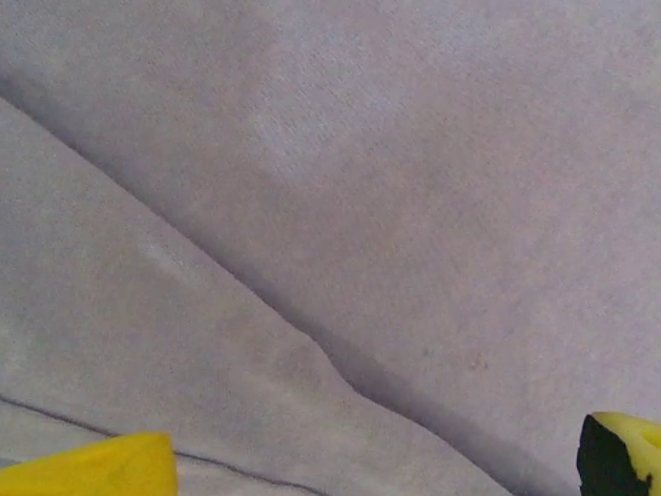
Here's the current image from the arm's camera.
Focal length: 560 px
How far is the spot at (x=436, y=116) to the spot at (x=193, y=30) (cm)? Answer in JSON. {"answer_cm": 5.6}
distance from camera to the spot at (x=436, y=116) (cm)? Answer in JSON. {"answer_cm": 12.8}
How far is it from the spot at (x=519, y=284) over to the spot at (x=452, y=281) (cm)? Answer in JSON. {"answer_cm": 1.8}
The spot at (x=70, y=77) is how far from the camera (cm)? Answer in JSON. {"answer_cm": 11.9}
